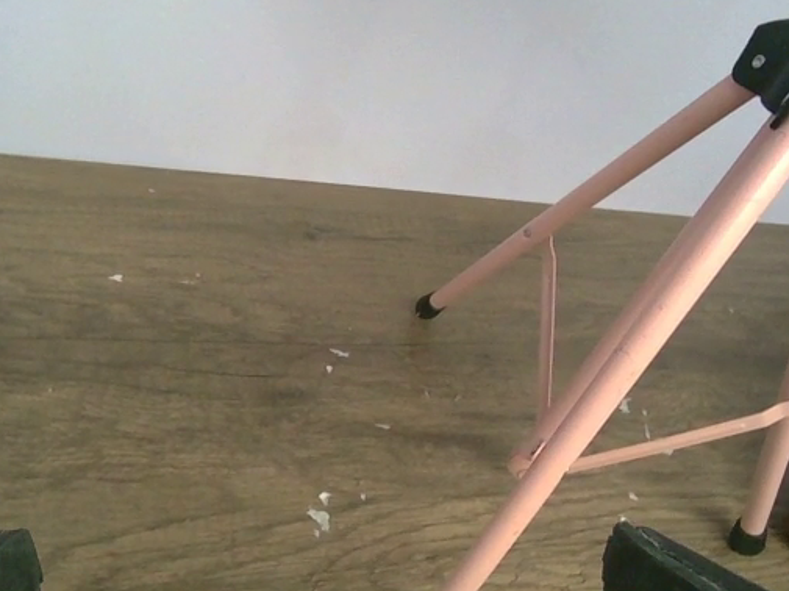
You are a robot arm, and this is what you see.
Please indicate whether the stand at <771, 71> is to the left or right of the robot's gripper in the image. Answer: Right
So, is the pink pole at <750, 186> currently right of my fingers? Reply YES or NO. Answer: YES
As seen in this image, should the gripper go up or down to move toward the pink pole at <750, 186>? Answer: Up
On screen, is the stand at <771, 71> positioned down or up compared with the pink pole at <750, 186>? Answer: Up
